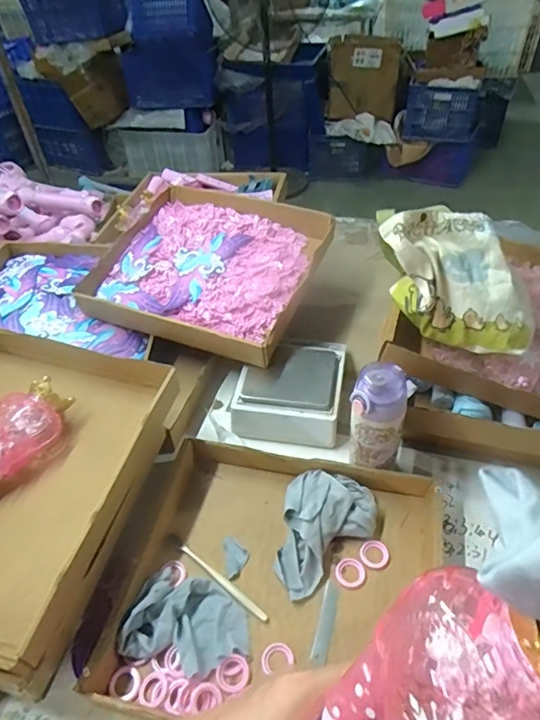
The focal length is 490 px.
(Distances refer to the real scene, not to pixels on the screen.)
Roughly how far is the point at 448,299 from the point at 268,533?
1.351 feet

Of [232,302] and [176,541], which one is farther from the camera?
[232,302]

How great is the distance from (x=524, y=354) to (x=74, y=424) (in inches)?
25.93

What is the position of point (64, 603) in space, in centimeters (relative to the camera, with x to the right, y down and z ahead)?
(-22.0, 26.0, 52.1)

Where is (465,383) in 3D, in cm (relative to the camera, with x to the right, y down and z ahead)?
(28.2, 3.4, 70.4)

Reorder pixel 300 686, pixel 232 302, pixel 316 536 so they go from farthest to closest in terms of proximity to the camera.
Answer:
pixel 232 302
pixel 316 536
pixel 300 686

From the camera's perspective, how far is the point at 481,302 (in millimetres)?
650

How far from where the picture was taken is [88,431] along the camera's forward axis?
0.705 meters

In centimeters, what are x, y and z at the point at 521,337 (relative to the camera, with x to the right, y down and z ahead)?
(34.4, -3.1, 66.6)

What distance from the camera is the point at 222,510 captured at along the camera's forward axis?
0.722 metres

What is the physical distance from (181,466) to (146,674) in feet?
0.855

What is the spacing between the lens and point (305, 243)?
99.7cm

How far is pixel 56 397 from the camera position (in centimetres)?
67.5

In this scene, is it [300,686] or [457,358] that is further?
[457,358]

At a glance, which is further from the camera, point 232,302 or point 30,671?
point 232,302

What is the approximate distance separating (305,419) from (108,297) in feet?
1.492

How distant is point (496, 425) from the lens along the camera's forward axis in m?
0.684

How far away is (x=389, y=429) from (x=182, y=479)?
0.308 m

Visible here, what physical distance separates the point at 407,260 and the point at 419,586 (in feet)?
1.672

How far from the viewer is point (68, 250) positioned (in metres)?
1.100

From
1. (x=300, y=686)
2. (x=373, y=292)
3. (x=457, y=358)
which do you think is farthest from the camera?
(x=373, y=292)

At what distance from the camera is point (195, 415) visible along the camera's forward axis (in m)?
0.852

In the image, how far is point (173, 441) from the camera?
78.8cm
